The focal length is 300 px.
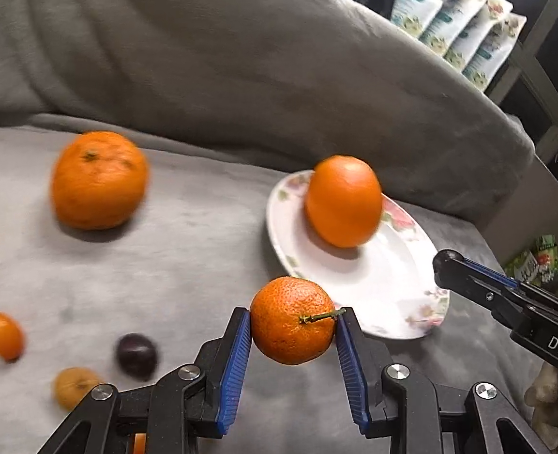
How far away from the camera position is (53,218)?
0.560 feet

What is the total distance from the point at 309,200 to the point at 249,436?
0.180m

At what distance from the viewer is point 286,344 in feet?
0.347

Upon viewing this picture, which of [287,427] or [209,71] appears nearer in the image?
[287,427]

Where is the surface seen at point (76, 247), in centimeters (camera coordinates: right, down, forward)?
(-13.6, 1.2, 16.6)

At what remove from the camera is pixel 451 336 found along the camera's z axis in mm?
239

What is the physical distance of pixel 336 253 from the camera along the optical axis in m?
0.256

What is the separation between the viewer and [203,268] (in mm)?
198

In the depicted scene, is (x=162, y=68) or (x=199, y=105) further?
(x=199, y=105)

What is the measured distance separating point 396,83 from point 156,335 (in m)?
0.299

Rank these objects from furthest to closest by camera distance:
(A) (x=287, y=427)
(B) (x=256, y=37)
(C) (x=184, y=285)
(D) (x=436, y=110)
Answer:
(D) (x=436, y=110)
(B) (x=256, y=37)
(C) (x=184, y=285)
(A) (x=287, y=427)

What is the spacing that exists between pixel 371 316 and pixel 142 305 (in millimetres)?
158

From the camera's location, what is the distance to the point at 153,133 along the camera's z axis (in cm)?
27.1

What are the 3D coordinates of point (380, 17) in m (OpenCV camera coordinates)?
(0.094, -0.204, 0.224)

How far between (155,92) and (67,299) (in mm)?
187

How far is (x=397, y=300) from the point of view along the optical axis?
235 mm

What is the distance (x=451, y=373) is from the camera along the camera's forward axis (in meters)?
0.204

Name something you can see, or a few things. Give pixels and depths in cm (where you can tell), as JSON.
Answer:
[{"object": "flowered white plate", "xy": [388, 286], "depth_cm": 25.0}, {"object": "kumquat", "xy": [2, 336]}, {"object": "large mandarin", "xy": [98, 178], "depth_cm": 15.5}, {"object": "yellowish fruit", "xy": [73, 388], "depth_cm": 9.8}, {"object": "small mandarin", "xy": [293, 326], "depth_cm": 10.6}]
